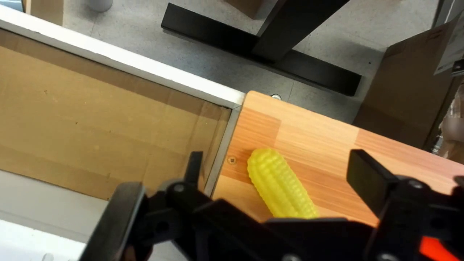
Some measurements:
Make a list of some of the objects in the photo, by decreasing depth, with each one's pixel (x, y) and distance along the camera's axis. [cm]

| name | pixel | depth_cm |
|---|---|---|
| brown cardboard box | [404, 102] | 63.2 |
| black metal table leg | [290, 21] | 50.5 |
| brown cardboard box | [73, 122] | 30.0 |
| white drawer | [34, 204] | 25.2 |
| yellow toy corn | [280, 188] | 20.8 |

